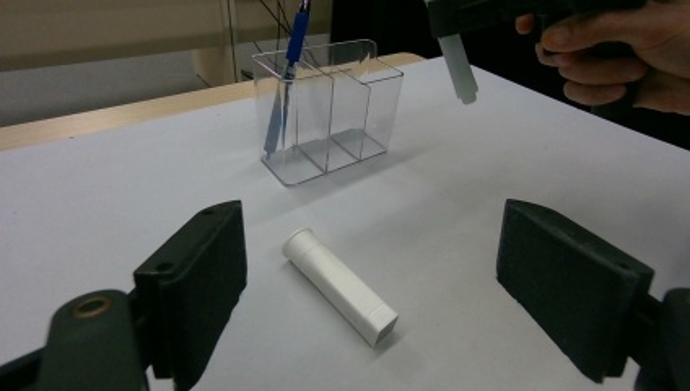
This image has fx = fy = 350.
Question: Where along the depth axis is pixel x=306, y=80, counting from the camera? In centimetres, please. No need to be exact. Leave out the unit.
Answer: 26

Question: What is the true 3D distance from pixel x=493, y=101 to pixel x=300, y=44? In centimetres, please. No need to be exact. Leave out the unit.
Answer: 33

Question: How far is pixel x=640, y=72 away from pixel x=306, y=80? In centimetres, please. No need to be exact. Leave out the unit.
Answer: 22

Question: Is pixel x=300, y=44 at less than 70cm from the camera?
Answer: Yes

